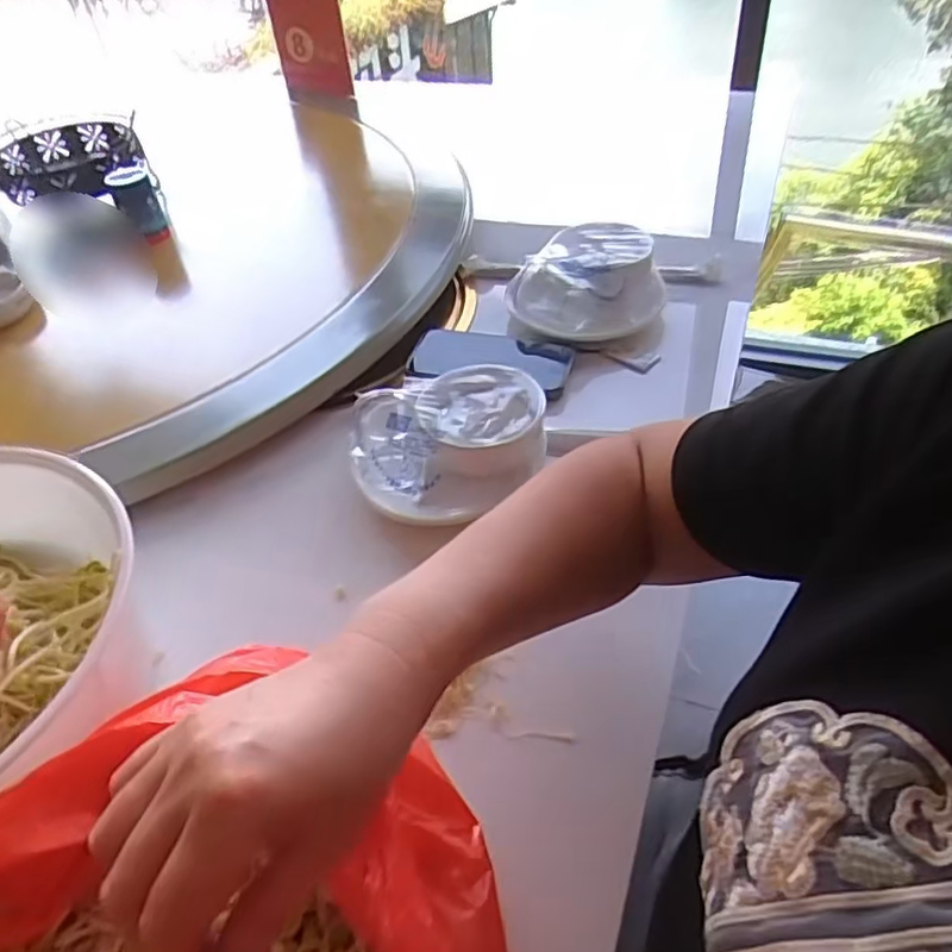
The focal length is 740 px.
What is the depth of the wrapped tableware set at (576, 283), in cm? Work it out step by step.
Edges: (506, 290), (665, 290)
True size ≈ 15.4 cm
Size in the image = 665 - 506 = 159 px
Distance from the camera = focal length × true size / size in the image = 740 × 15.4 / 159 = 71.7 cm
